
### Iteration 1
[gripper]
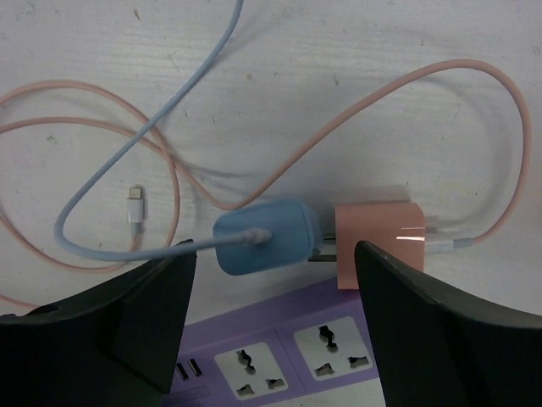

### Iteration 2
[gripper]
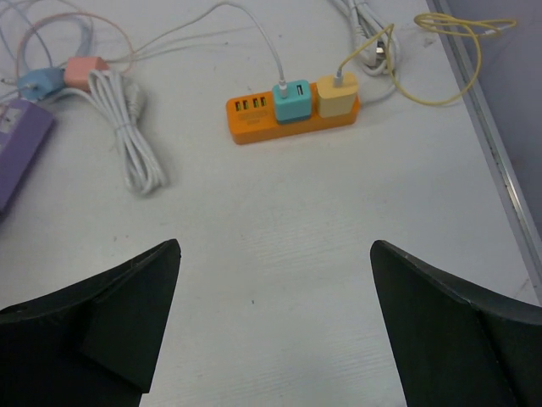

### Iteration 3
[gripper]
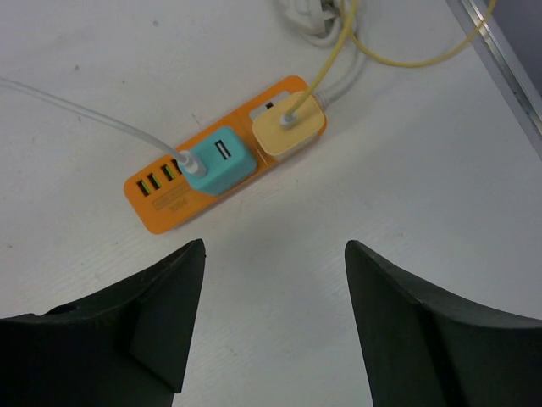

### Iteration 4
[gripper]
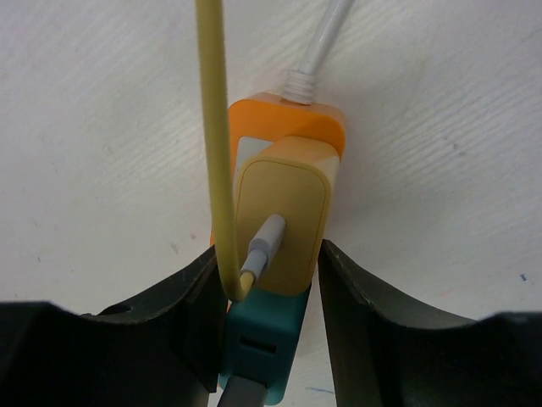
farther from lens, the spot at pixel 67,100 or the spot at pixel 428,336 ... the spot at pixel 67,100
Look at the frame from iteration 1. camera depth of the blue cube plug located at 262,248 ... 13.8 cm
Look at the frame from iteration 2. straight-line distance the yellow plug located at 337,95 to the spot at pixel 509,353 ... 32.3 cm
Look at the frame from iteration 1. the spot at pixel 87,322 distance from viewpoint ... 6.7 cm
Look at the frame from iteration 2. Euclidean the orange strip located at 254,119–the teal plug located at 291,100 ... 6.2 cm
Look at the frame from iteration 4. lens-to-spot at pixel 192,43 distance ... 15.1 cm
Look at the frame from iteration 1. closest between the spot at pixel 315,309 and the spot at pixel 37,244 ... the spot at pixel 315,309
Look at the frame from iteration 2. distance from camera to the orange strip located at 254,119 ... 39.4 cm
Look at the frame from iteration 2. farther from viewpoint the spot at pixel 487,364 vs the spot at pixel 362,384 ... the spot at pixel 362,384
